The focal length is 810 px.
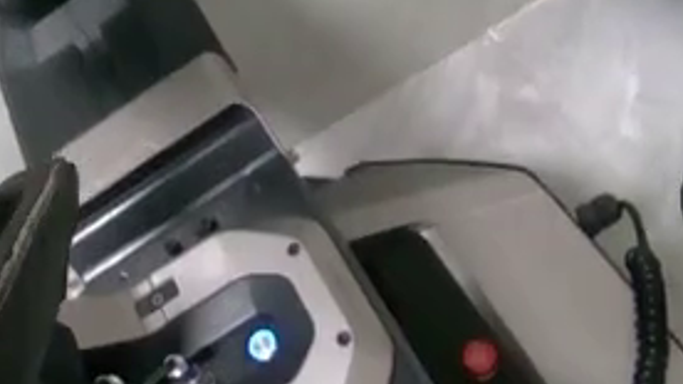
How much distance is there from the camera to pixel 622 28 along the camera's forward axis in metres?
0.97

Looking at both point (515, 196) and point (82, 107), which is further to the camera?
point (515, 196)

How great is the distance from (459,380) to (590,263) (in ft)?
0.57

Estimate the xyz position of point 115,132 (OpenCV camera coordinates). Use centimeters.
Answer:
(-15.6, -4.1, 56.3)

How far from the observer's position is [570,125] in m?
0.94

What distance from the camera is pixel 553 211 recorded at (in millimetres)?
834

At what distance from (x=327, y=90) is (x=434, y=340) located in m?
0.37

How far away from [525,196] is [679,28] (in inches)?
11.25

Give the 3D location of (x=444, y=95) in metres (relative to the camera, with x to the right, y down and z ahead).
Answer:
(0.129, -0.120, 1.020)

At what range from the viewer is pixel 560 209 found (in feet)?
2.74

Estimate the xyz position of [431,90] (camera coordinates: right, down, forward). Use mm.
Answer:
(114, -127, 1027)

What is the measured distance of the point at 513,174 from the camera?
35.03 inches

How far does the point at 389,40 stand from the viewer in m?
0.96

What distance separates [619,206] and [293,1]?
40.5 centimetres

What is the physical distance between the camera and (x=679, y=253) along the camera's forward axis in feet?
2.73

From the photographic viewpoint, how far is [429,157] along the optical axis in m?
0.99

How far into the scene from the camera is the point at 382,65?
99.2cm

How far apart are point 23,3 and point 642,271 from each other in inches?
23.66

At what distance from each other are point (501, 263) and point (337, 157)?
1.009 feet
